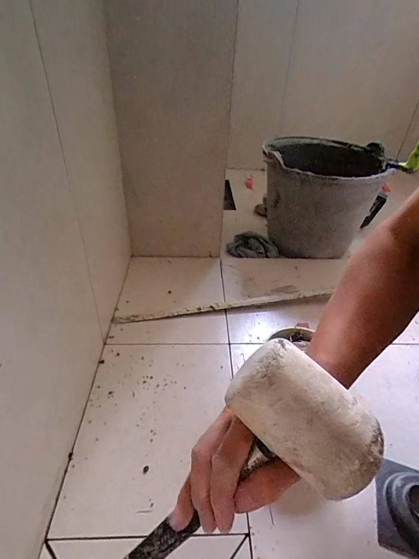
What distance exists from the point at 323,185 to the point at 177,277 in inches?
15.11

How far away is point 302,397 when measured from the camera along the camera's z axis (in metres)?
0.211

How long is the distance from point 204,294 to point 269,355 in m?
0.499

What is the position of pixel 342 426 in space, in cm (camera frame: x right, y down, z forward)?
(8.6, 9.5, 20.9)

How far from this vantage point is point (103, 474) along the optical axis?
41.4 cm

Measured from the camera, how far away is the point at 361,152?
87.5 centimetres

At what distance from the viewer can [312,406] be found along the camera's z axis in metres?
0.209

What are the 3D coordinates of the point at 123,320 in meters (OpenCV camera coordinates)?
(-0.169, 0.080, 0.636)

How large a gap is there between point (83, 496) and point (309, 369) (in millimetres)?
346

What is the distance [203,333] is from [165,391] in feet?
0.460

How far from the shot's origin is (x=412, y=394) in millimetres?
527

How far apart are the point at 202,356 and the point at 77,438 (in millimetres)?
227

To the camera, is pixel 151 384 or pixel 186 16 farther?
pixel 151 384

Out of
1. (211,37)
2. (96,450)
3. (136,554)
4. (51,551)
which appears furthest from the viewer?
(211,37)

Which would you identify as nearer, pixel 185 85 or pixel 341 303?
pixel 341 303

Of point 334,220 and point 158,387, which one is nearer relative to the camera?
point 158,387

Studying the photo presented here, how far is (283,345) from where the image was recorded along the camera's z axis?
233 millimetres

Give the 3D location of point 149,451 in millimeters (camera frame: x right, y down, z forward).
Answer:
(-81, 234, 440)

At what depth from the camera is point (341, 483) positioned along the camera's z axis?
205 mm

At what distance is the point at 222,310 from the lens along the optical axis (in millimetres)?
664

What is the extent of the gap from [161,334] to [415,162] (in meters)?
0.672

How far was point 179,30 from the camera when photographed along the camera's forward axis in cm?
37.8

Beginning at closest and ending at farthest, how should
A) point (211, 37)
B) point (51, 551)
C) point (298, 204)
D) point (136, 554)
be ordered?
point (136, 554)
point (51, 551)
point (211, 37)
point (298, 204)
